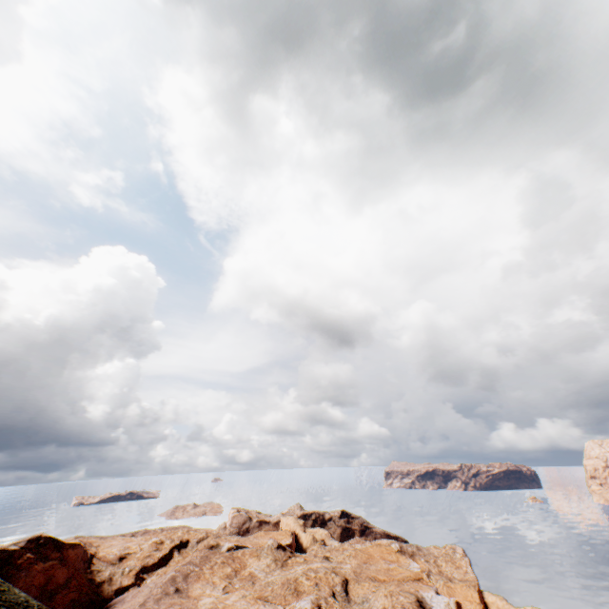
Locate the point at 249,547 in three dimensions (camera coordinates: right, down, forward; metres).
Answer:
(-10.38, 46.11, 57.75)

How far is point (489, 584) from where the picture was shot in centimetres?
6419

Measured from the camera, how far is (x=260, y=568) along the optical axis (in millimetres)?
47312

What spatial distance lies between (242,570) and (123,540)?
36.5 metres

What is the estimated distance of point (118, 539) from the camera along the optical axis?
66.1 meters

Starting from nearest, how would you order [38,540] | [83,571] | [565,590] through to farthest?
[38,540]
[83,571]
[565,590]

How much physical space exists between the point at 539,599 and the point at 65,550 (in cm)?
8135

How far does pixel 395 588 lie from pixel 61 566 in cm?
4213

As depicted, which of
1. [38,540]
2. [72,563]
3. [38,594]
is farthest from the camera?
[72,563]

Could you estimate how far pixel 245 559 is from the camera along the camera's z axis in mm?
50219

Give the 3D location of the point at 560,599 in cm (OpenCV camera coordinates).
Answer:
(4850, 5570, 5759)

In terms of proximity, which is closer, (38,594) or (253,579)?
(38,594)

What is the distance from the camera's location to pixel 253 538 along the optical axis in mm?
70188

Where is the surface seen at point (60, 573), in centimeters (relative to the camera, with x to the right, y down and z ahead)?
(-3126, 3443, 3900)

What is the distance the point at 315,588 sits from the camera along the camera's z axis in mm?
35312

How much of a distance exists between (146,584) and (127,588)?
2.86 metres

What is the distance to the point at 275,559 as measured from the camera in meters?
49.8

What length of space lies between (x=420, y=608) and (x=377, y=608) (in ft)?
16.2

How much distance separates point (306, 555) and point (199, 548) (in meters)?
20.2

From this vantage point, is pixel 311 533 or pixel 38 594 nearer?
pixel 38 594

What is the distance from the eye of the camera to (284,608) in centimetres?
3316

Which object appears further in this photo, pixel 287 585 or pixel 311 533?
pixel 311 533

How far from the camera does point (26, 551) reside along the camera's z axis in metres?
36.4
